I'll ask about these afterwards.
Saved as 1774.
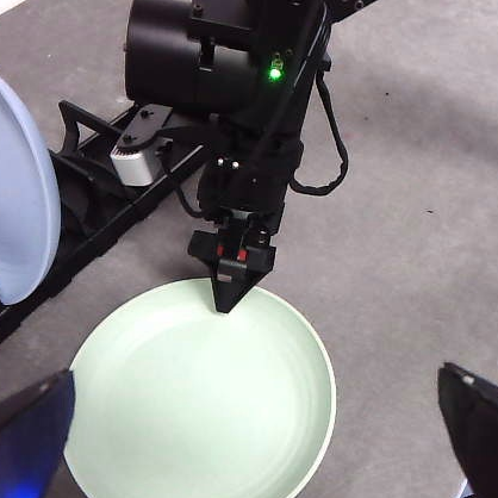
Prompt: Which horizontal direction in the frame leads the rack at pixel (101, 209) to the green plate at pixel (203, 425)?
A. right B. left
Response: A.

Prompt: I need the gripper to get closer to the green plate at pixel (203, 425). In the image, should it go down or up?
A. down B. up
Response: A.

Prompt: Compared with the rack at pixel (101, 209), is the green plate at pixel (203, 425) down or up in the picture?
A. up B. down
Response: B.

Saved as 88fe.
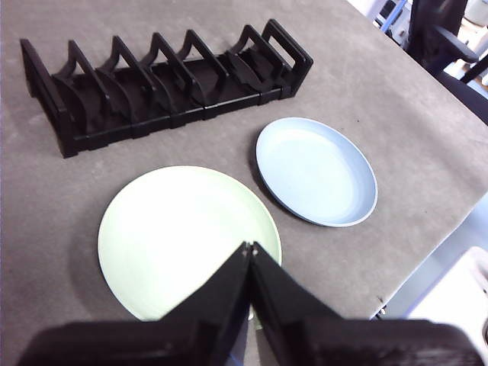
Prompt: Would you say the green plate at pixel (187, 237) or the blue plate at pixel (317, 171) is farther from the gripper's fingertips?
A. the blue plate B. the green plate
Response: A.

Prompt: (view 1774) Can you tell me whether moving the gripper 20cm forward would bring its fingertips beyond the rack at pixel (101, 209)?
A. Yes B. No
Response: B.

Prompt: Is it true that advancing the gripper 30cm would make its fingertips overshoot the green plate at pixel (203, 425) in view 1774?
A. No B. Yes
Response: B.

